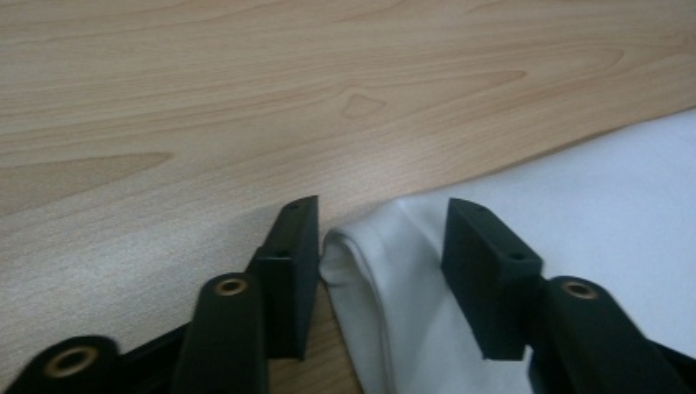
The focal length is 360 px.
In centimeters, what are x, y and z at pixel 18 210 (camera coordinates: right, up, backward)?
(-8.7, -0.4, -9.4)

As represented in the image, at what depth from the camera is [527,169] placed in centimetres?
13.6

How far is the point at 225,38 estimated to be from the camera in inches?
5.57

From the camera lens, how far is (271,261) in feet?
0.22

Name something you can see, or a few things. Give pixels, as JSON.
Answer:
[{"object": "cloth", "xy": [576, 204]}]

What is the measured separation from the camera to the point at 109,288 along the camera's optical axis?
92 mm

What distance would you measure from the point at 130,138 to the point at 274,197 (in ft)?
0.16

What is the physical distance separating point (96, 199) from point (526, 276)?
11.2cm

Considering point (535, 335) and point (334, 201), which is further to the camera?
point (334, 201)

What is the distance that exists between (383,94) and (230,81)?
62 millimetres

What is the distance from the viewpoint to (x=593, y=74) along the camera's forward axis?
20.7 cm

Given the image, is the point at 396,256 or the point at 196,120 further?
the point at 196,120

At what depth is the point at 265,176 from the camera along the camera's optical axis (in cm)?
11.9

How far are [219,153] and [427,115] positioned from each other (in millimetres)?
87

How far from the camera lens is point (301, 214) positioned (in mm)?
85

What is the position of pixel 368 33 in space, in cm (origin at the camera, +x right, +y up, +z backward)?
(1.0, 7.7, -16.7)

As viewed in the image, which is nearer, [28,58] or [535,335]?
[535,335]

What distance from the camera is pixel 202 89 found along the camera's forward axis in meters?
0.13
